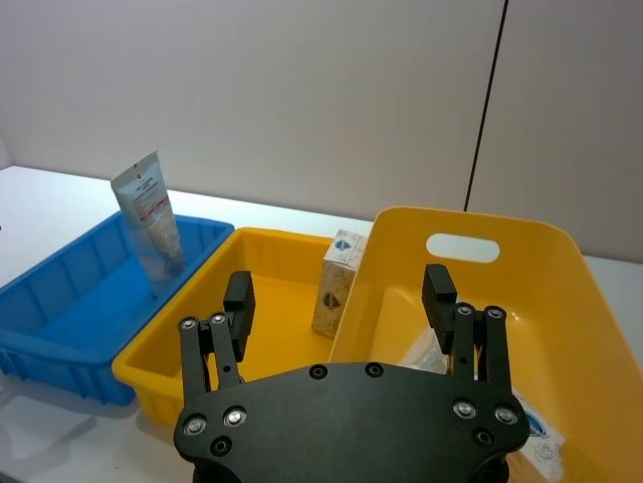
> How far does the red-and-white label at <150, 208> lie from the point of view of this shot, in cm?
41.6 cm.
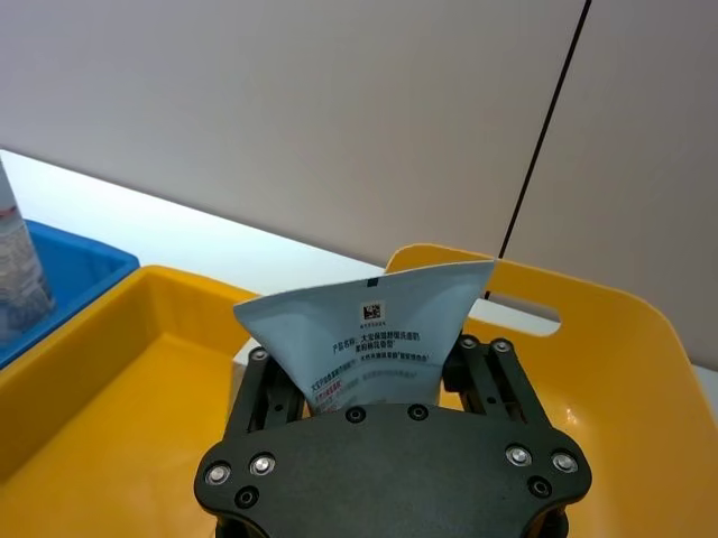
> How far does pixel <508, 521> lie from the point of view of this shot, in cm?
9.4 cm.
